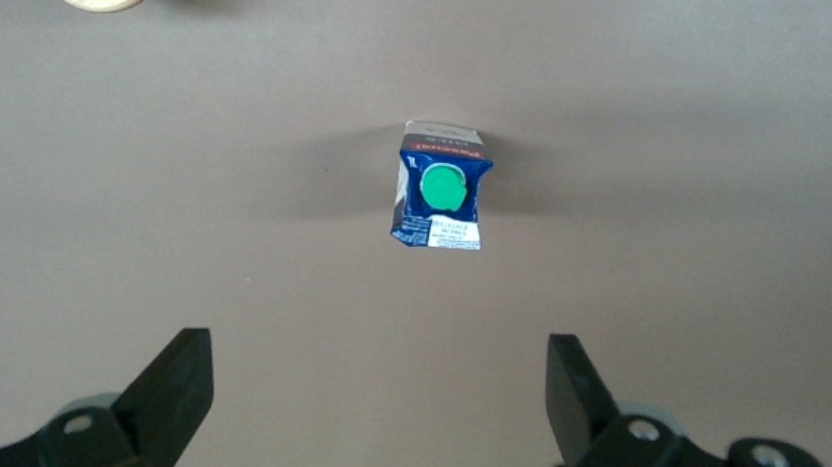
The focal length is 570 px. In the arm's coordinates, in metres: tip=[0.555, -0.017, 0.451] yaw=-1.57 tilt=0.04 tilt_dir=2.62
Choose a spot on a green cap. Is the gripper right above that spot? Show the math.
Green cap: at (443, 179)
Spot straight below the gripper: (409, 191)
Gap right in the image ≈ 0.025 m
Gap up in the image ≈ 0.010 m
Image right, in the arm's axes = (cos(yaw), sin(yaw)) = (cos(-1.57), sin(-1.57)) = (0.001, -1.000)
Image up, in the arm's axes = (-sin(yaw), cos(yaw)) = (1.000, 0.001)
Move = gap right · image right + gap up · image up = 0.025 · (0.001, -1.000) + 0.010 · (1.000, 0.001) = (0.010, -0.025) m
Goal = tip + move = (0.555, -0.017) + (0.010, -0.025) = (0.565, -0.042) m
Distance to move = √(0.010² + (-0.025)²) = 0.027 m
Lined up (within 0.02 m)? 0.027 ≥ 0.02, so no
